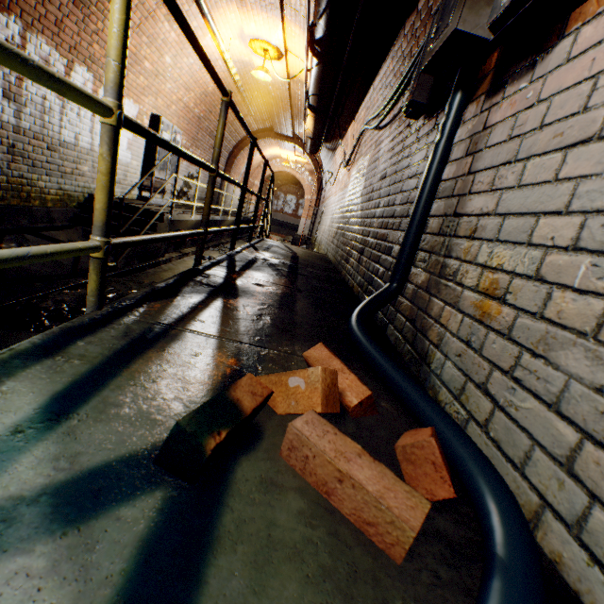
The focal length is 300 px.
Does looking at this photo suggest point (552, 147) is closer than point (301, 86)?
Yes

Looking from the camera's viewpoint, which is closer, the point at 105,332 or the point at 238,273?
the point at 105,332

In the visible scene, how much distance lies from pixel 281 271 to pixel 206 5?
491 cm

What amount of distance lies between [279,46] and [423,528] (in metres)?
8.00

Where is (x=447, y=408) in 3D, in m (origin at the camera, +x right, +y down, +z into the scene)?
(0.54, 0.39, 1.11)

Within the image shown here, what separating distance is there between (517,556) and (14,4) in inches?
241

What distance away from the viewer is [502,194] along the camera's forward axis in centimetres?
109

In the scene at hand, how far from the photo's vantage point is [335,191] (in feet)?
24.7

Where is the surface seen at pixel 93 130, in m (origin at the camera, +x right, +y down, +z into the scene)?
(-3.64, -2.99, 5.28)

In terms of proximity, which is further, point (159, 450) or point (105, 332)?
point (105, 332)

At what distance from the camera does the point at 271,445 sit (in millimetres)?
749

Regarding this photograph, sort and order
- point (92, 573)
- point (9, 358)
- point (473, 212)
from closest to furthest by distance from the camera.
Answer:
point (92, 573) → point (9, 358) → point (473, 212)

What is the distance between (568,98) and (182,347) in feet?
4.76

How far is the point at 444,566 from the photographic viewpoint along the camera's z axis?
57 cm

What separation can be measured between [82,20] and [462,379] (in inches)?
258

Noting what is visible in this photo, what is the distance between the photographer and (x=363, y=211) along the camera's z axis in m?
3.50

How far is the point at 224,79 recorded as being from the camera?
802cm

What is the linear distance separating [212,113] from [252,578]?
1121 cm

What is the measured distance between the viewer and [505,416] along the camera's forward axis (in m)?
0.85

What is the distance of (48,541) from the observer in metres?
0.45

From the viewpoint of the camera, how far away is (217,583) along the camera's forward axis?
454mm

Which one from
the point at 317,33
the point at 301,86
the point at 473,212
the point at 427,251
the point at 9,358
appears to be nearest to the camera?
the point at 9,358

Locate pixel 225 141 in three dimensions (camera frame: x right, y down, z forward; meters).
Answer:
(-2.99, -6.26, 11.76)
